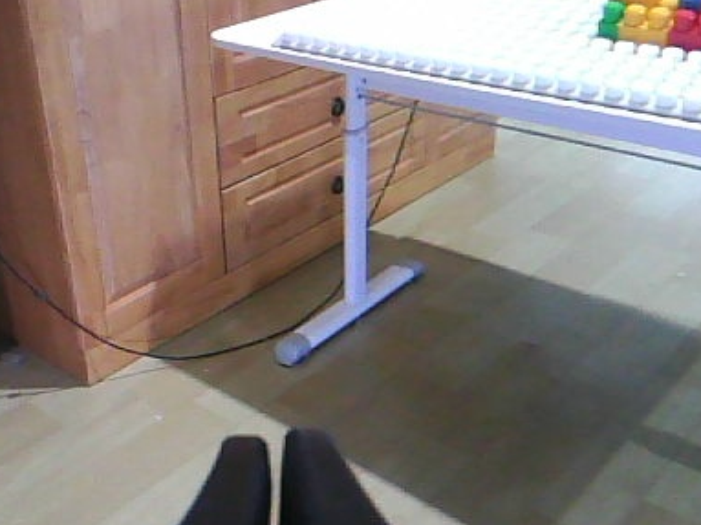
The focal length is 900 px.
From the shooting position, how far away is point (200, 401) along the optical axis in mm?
1663

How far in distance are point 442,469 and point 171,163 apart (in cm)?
74.7

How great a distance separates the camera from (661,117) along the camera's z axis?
1.101 meters

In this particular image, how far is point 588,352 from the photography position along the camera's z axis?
6.030 feet

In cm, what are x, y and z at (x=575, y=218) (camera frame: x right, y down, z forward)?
(57.4, -11.2, 238.3)

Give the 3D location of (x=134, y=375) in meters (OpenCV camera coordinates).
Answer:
(-0.419, 0.221, 1.730)

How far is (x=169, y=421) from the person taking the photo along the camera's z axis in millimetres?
1610

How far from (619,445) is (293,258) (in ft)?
2.779

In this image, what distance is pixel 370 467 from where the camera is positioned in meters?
1.519

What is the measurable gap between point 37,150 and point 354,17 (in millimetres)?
571

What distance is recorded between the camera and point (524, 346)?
1.855 metres

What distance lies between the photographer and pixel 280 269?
81.82 inches

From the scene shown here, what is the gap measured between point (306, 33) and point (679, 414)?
0.940m

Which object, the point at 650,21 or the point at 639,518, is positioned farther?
the point at 639,518

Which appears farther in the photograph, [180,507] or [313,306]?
[313,306]

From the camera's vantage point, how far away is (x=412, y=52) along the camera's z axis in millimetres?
1291

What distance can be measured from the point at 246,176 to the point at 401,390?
0.556 metres

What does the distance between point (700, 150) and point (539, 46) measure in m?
0.273

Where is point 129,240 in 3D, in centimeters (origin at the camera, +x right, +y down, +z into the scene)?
(-41.5, -4.1, 166.8)

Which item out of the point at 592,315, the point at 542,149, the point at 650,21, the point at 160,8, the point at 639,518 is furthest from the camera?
the point at 542,149

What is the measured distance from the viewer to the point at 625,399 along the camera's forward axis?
1.701 m

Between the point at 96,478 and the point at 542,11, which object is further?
the point at 96,478

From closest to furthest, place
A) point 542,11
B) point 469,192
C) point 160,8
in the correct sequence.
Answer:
point 542,11
point 160,8
point 469,192
